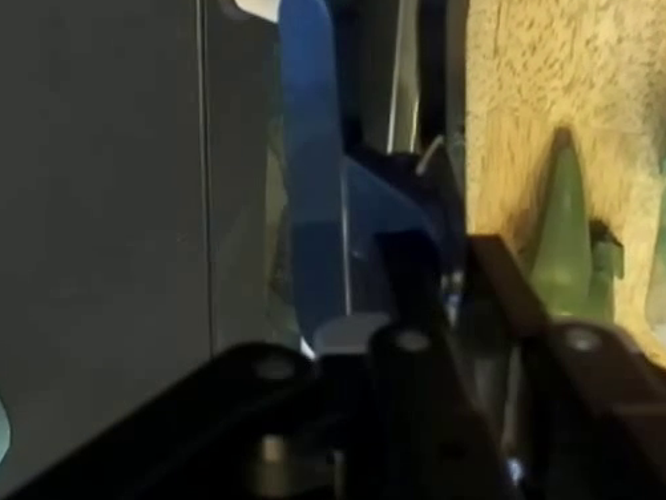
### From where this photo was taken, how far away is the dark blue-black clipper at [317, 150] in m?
0.176 m, roughly.

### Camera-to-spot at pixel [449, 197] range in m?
Roughly 0.166 m from the viewpoint.

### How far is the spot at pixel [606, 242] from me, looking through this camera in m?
It's about 0.421 m away.

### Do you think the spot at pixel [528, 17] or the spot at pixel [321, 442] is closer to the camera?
Looks like the spot at pixel [321, 442].

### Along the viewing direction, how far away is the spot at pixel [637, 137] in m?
Roughly 0.395 m.

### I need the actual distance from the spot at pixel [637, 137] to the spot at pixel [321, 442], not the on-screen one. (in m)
Somewhere around 0.307 m.

